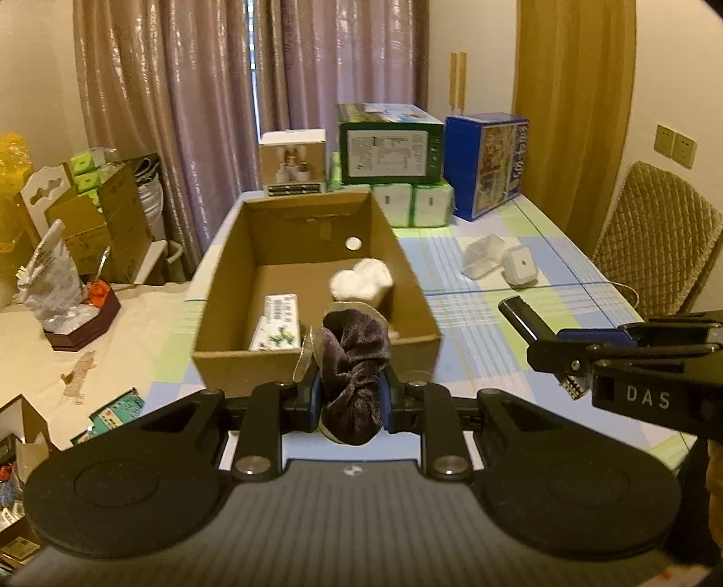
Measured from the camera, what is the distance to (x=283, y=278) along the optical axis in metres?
0.563

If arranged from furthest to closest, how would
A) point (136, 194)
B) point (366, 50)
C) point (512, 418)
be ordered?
1. point (366, 50)
2. point (136, 194)
3. point (512, 418)

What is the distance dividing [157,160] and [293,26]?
914mm

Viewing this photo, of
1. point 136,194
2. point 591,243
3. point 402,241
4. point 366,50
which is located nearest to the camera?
point 402,241

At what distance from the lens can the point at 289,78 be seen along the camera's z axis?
1.350 m

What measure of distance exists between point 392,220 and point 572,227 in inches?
30.81

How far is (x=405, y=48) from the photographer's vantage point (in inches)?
51.09

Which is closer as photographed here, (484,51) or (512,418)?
(512,418)

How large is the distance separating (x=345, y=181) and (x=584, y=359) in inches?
22.81

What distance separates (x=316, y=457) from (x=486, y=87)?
1.081m

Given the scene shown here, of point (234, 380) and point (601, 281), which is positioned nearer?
point (234, 380)

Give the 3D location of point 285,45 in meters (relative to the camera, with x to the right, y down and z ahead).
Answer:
(-0.309, -1.110, 1.247)

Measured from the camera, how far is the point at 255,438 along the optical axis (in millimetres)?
70

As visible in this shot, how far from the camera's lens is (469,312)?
0.497 m

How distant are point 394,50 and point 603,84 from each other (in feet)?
3.252

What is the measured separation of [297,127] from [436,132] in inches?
44.27

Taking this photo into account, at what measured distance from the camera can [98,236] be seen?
926mm

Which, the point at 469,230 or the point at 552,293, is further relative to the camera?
the point at 469,230

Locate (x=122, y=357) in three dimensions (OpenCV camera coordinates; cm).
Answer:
(-63.0, 19.5, 75.2)

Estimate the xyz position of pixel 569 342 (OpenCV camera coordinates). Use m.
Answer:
(0.111, 0.029, 0.146)

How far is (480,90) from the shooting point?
0.919m

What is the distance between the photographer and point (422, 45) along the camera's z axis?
1.284 metres

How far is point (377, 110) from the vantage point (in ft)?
2.211
